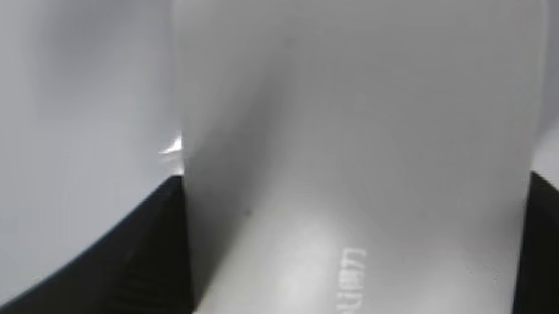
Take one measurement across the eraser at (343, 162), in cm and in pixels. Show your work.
Actual size ≈ 6.0 cm
Endpoints: (184, 162), (528, 162)
Apparent size = 528 - 184 = 344 px
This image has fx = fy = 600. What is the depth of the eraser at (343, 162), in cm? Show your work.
Distance = focal length × actual size / apparent size = 600 × 6.0 / 344 = 10.5 cm
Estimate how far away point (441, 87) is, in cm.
10.1
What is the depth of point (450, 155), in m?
0.104
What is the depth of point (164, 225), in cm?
9.7
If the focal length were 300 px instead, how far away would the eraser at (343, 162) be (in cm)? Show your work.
Distance = focal length × actual size / apparent size = 300 × 6.0 / 344 = 5.2 cm
